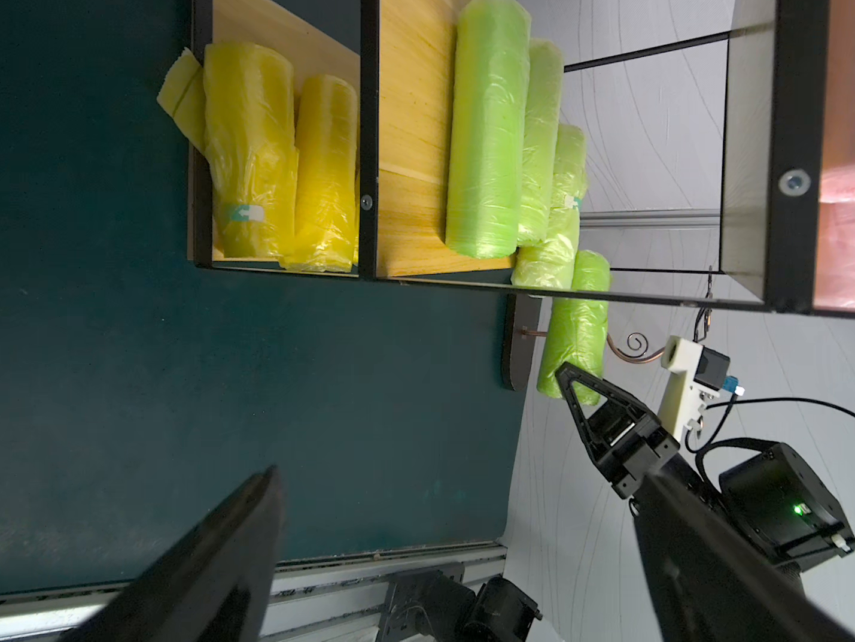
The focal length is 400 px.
(1) For alignment with the lime green roll located at (547, 61), what lateral step should the arm take? Report lengths in mm. Digits only. Positive means left.
Solution: -57
(2) Relative to the claw's center line in the wrist camera, how far up or down is the yellow roll located at (251, 154)? Report lengths in mm. Digits only. Count up as positive.
Solution: 34
(3) How big a vertical shift, in the gripper frame, aims the gripper at the lime green roll located at (547, 61)? Report lengths in mm. Digits only. Count up as positive.
Solution: 82
